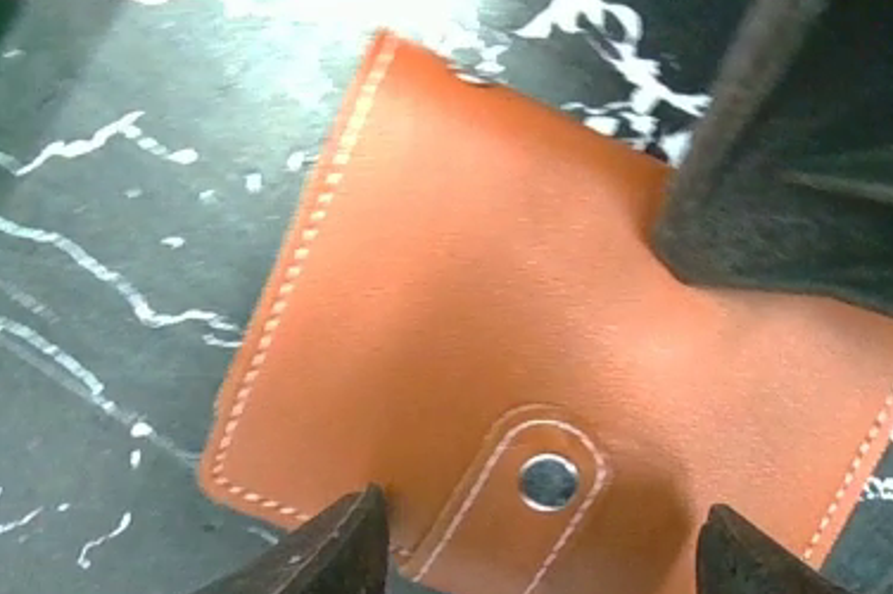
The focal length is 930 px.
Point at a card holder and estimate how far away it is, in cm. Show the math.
Position in the image: (497, 333)
Edges: (279, 253), (843, 522)
Size in the image = √((843 − 279)² + (522 − 253)²) = 625 px
True size ≈ 10.5 cm
Distance from the camera = focal length × true size ÷ size in the image = 930 × 10.5 ÷ 625 = 15.6 cm
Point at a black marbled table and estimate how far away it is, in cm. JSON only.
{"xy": [20, 376], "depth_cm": 15.7}
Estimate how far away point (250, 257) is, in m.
0.156
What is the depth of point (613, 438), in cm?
15.4
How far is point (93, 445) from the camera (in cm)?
16.2
